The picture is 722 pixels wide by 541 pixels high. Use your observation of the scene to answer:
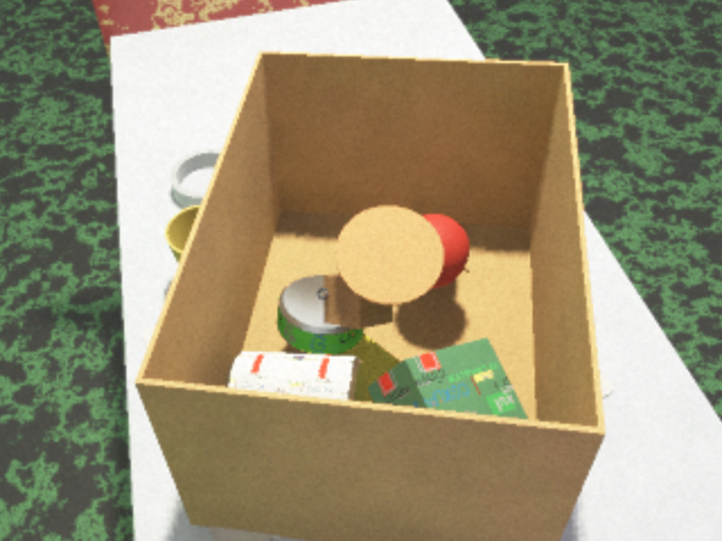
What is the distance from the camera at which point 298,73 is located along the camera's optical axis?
781 millimetres

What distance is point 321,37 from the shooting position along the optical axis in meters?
1.192

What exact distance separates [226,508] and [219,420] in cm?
14.1

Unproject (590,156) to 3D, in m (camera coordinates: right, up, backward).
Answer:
(0.685, 0.342, -2.373)

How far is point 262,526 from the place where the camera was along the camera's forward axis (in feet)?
2.133

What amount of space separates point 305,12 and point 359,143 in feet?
1.636

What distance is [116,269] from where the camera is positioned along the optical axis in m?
2.083

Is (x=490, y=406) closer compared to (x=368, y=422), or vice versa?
(x=368, y=422)

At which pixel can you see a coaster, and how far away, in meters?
(389, 255), 0.660 meters

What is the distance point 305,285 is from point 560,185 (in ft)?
0.827

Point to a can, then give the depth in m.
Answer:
(310, 321), 0.707 m

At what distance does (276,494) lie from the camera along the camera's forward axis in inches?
23.69

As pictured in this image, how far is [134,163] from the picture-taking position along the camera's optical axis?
0.997m

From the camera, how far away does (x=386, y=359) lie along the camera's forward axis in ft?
2.412

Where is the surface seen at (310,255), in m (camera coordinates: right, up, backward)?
(-0.058, 0.016, -0.878)

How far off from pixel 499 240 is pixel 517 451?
41.7 cm

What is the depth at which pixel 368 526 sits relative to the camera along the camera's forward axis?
2.040 feet
